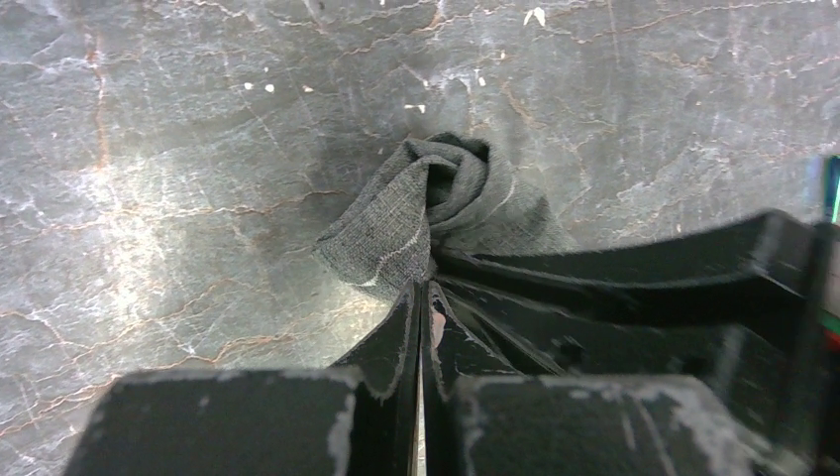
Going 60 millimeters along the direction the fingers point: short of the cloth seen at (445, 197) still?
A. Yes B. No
B
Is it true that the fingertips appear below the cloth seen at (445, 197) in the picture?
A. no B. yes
B
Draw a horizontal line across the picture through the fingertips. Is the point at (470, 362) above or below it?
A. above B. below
B
